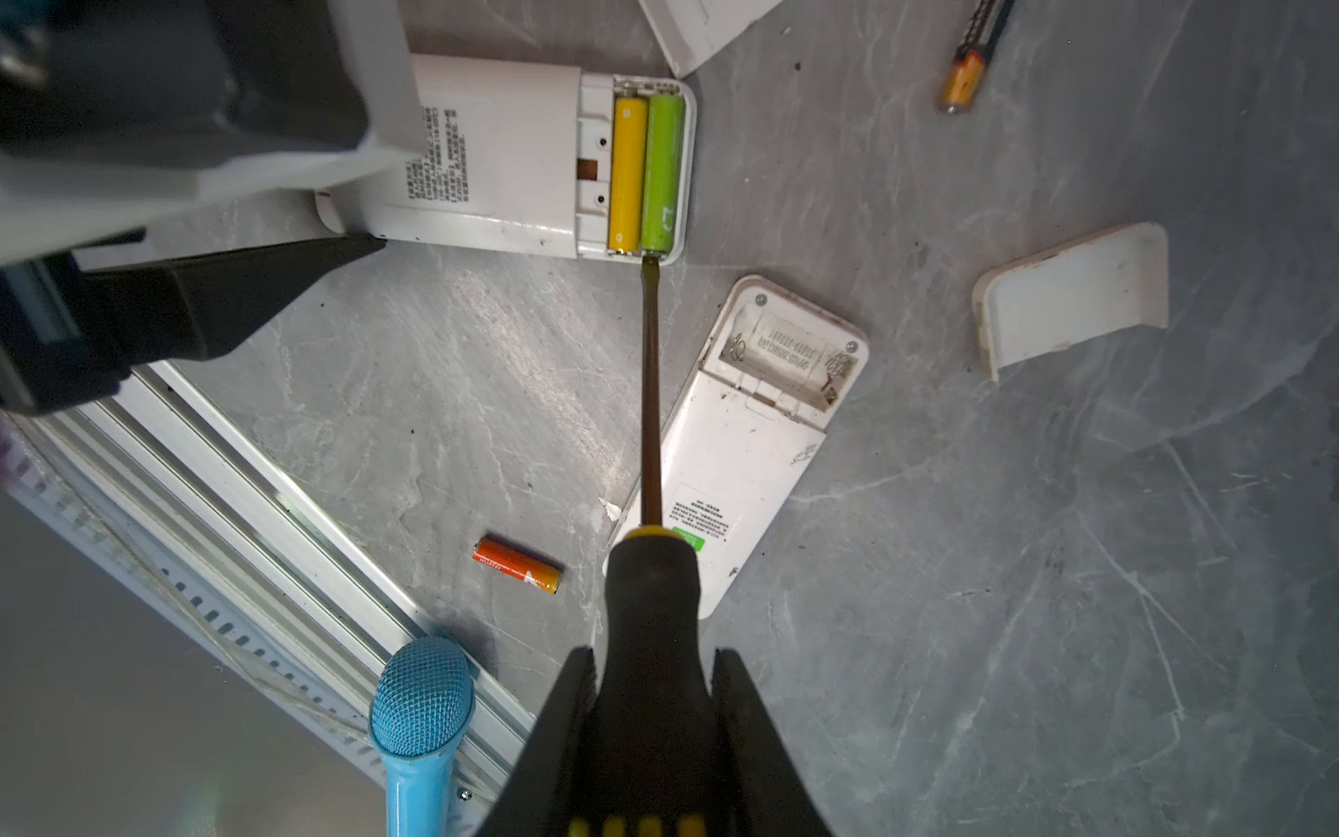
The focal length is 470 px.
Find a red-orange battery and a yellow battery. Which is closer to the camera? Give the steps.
Red-orange battery: pixel (499, 556), depth ≈ 22.3 cm
Yellow battery: pixel (630, 109), depth ≈ 14.6 cm
Comparison: 14.6 < 22.3
Closer: yellow battery
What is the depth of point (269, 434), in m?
0.218
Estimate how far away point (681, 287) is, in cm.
17.8
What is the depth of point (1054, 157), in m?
0.154
